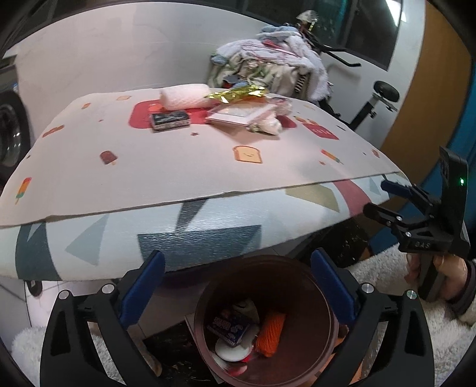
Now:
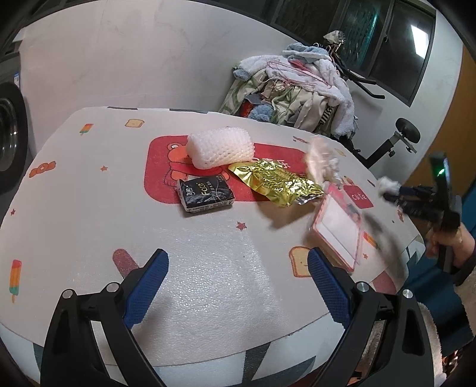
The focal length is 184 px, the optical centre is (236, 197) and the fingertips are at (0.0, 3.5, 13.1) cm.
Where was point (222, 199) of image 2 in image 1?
[180, 119]
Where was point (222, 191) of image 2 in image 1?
[181, 115]
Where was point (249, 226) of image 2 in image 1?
[201, 134]
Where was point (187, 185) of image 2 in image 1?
[157, 115]
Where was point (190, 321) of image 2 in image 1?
[144, 182]
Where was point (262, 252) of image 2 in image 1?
[209, 146]
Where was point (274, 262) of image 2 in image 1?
[218, 151]
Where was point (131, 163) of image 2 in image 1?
[120, 115]
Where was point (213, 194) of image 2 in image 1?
[174, 116]
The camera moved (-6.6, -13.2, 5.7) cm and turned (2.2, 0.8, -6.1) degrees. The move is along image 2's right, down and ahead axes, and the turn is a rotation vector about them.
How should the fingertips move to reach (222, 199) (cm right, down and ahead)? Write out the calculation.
Match in image 1: (180, 119)
Lens distortion: too large to triangulate
Depth ≈ 22.4 cm
Right of the camera = (x - centre x) × depth / focal length = (222 - 236) × 22.4 / 184 = -1.7 cm
Down from the camera = (y - centre y) × depth / focal length = (199 - 197) × 22.4 / 184 = 0.2 cm
Offset = (right, down, depth) - fingertips = (-1.7, 0.2, 22.4) - (0.0, 3.5, 13.1) = (-1.7, -3.3, 9.3) cm
Between the fingers? no
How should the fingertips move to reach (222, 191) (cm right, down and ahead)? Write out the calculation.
Match in image 1: (181, 115)
Lens distortion: too large to triangulate
Depth ≈ 23.0 cm
Right of the camera = (x - centre x) × depth / focal length = (222 - 236) × 23.0 / 184 = -1.8 cm
Down from the camera = (y - centre y) × depth / focal length = (191 - 197) × 23.0 / 184 = -0.8 cm
Offset = (right, down, depth) - fingertips = (-1.8, -0.8, 23.0) - (0.0, 3.5, 13.1) = (-1.8, -4.3, 9.9) cm
Between the fingers? no
